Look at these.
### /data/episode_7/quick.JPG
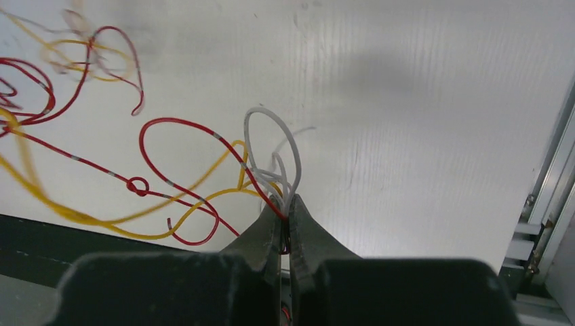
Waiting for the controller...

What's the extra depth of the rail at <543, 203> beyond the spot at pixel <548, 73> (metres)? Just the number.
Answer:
0.045
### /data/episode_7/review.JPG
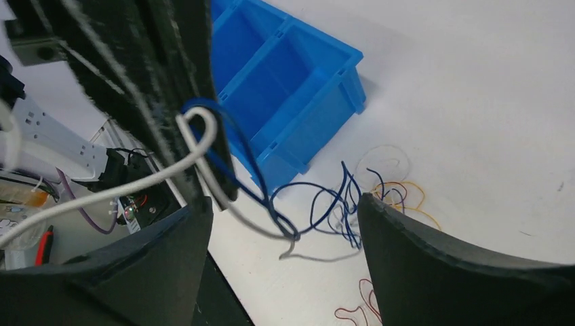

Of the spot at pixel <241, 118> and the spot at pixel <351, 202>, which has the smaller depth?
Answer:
spot at pixel <351, 202>
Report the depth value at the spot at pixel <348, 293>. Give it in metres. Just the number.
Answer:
0.400
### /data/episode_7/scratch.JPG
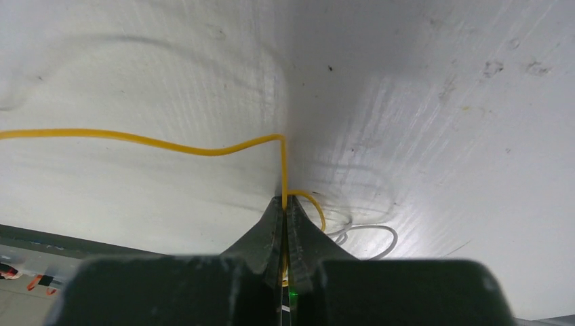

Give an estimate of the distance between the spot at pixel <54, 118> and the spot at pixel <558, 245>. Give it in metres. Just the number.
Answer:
0.239
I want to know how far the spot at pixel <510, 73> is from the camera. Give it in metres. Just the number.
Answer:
0.071
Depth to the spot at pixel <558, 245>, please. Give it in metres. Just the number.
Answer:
0.142
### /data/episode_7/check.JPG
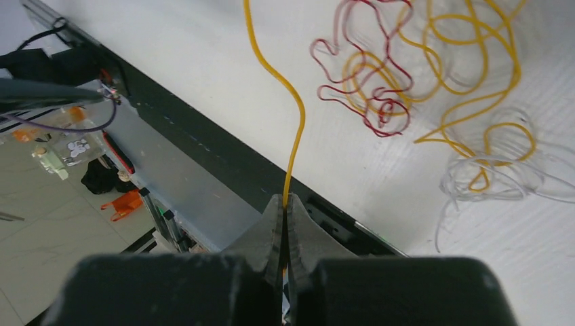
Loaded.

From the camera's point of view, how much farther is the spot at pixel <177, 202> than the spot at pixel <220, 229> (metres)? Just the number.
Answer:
0.109
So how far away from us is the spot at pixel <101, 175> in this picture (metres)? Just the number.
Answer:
2.747
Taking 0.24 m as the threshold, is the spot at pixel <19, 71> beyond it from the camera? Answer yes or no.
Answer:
yes
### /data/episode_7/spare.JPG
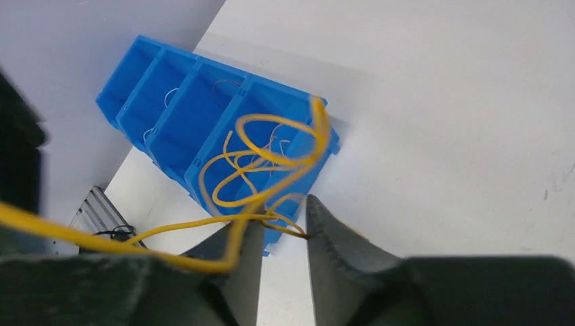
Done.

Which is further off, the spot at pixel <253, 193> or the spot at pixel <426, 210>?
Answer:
spot at pixel <253, 193>
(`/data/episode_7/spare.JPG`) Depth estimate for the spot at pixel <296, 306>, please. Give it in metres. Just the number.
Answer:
0.430
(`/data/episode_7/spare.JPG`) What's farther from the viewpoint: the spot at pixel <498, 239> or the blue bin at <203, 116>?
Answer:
blue bin at <203, 116>
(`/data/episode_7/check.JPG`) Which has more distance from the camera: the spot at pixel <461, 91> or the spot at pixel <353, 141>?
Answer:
spot at pixel <353, 141>
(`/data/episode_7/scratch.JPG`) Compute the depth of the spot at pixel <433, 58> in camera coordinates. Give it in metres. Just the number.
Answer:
0.072
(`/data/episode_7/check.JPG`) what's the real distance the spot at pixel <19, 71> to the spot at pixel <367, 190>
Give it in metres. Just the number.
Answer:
0.576
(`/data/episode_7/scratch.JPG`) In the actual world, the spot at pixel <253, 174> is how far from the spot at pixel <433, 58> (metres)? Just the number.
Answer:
0.084
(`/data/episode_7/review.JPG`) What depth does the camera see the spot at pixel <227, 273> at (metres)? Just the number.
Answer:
0.493
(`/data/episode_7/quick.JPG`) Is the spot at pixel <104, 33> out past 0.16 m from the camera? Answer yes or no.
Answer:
yes
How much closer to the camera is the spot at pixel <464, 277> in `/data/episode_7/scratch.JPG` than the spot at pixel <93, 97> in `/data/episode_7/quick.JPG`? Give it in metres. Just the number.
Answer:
0.270
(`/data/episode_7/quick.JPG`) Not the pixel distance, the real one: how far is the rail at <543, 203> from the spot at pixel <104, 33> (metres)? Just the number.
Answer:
0.413
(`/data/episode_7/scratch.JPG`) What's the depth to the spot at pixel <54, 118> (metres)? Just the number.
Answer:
0.123
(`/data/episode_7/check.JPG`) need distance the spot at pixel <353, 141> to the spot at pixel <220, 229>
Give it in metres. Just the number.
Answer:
0.486
